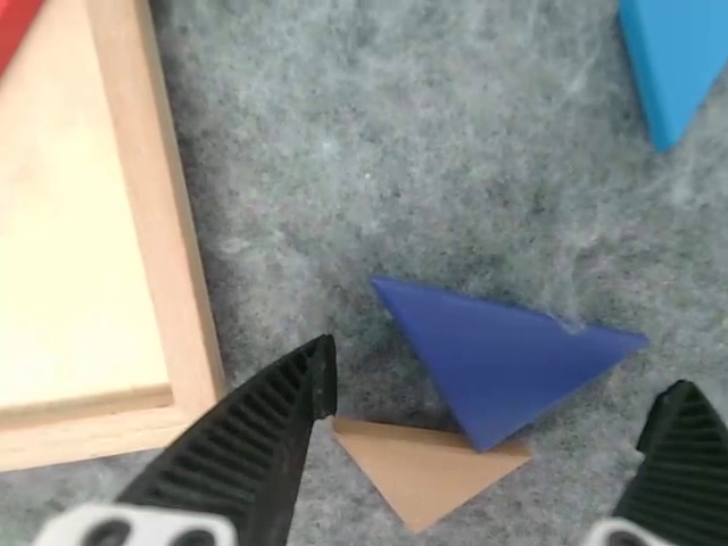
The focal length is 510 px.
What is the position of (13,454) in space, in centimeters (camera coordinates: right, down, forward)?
(-8.4, 4.2, 11.8)

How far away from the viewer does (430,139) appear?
116mm

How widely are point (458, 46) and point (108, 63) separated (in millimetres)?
74

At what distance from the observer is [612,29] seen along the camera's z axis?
11.3cm

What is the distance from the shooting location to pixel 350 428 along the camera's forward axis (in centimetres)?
12.3

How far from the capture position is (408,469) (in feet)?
0.397

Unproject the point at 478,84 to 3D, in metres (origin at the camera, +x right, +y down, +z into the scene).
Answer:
(0.023, -0.042, 0.114)

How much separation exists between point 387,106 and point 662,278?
0.077 m

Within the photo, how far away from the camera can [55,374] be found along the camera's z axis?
0.402 ft

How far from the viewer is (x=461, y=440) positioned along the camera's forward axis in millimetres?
124

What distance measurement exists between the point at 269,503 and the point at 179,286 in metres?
0.052

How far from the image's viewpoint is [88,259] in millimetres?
118

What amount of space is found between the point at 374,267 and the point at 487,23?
5.9 centimetres

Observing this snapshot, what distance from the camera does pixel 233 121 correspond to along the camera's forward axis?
4.50 inches

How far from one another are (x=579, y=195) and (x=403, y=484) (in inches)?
3.12

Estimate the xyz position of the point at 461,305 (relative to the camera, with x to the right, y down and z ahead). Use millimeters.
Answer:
(20, 7, 116)

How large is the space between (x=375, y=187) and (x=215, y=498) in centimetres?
7.1

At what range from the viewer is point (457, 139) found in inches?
4.59
